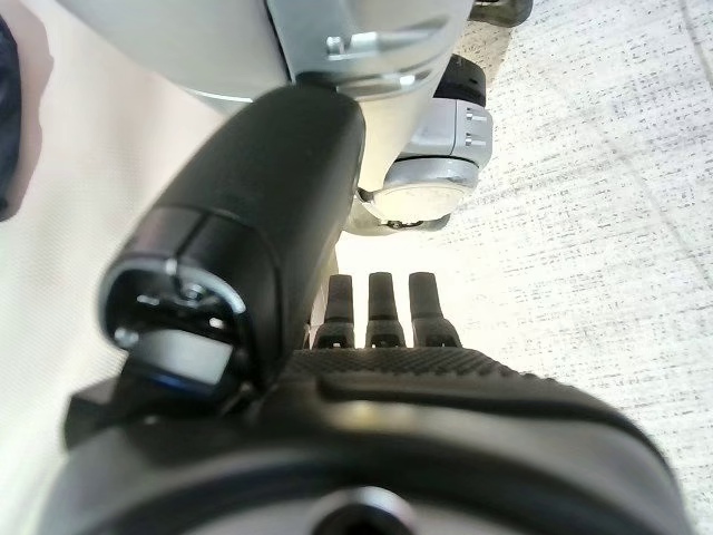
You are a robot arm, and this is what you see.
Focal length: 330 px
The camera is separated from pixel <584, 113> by 21.2 inches.
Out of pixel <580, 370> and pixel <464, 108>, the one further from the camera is pixel <580, 370>.
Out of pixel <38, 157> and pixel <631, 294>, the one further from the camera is pixel <631, 294>.
